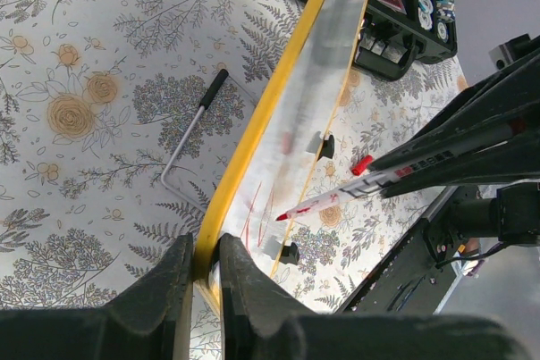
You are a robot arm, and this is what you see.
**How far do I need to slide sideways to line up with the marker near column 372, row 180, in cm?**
right: 8.5 cm

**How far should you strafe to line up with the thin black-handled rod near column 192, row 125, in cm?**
left: 2.3 cm

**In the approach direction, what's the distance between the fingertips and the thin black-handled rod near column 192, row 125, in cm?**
22.9 cm

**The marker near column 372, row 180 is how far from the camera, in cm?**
20.5 cm

